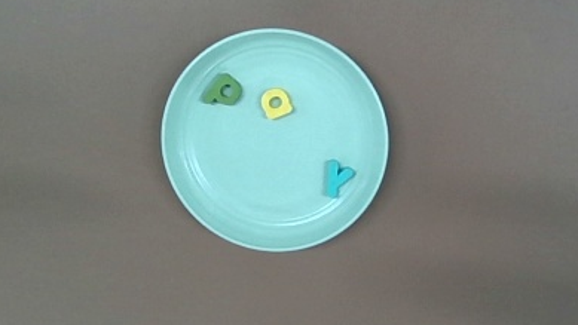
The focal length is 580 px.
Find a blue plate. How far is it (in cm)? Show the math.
Position in the image: (247, 172)
Endpoints: (162, 139), (388, 139)
Apparent size = 388 − 162 = 226 px
True size ≈ 19.9 cm
Distance from the camera = focal length × true size / apparent size = 580 × 19.9 / 226 = 51.1 cm
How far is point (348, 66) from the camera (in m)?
0.489
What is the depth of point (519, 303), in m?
0.558
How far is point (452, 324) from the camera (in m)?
0.566
